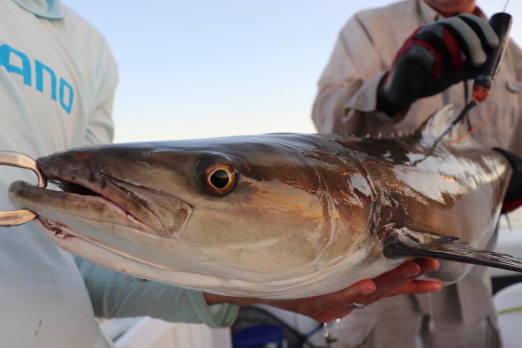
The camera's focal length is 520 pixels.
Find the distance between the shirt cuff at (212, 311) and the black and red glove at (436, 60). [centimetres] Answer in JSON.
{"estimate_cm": 46.1}
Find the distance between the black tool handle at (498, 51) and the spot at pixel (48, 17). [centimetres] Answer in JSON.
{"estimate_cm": 57.0}
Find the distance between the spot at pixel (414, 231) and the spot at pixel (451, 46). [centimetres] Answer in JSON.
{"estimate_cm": 28.0}
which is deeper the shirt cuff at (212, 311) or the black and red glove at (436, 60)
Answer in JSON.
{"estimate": "black and red glove"}
